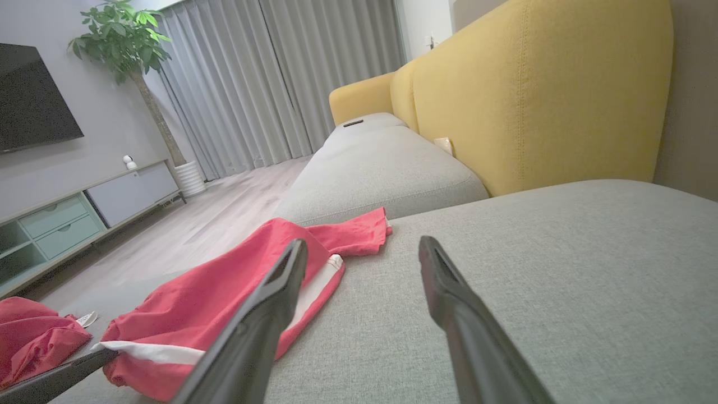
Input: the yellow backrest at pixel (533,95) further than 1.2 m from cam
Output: No
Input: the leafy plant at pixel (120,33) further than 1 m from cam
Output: Yes
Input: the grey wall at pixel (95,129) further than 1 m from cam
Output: Yes
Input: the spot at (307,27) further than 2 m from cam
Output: Yes
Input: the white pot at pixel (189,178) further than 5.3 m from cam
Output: No
